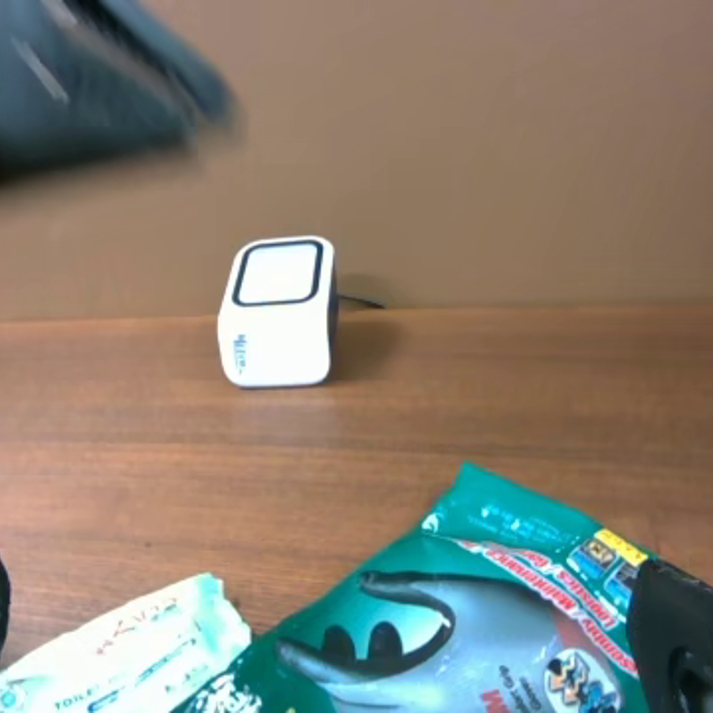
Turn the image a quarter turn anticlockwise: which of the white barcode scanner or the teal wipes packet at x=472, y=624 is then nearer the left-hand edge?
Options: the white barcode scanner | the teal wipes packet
the white barcode scanner
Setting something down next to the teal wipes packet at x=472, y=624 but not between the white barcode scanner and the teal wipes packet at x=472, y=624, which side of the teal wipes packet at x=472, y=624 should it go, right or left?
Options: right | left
right
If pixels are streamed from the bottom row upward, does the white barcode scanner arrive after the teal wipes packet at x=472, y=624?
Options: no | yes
yes
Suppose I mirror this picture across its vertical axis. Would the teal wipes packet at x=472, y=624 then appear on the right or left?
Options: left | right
left
